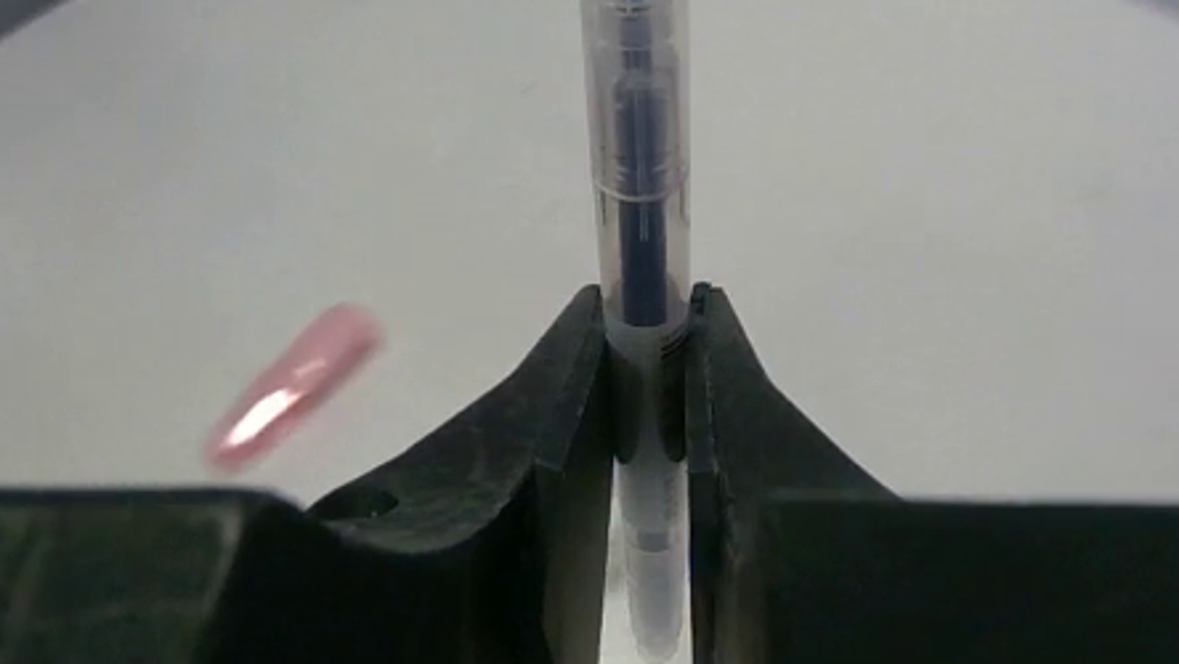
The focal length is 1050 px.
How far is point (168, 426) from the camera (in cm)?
45.4
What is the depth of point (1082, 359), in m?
0.443
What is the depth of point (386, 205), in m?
0.526
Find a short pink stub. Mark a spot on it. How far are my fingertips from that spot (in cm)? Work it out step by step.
Where the fingertips would meet: at (651, 315), depth ≈ 14.9 cm
Short pink stub: at (341, 335), depth ≈ 46.5 cm
Forward = object depth - fingertip depth = 46.5 - 14.9 = 31.6 cm
Right of the fingertips ≈ -15.1 cm
Down from the fingertips ≈ 5.0 cm
Straight-line distance = √(forward² + right² + down²) = √(31.6² + (-15.1)² + 5.0²) = 35.4 cm
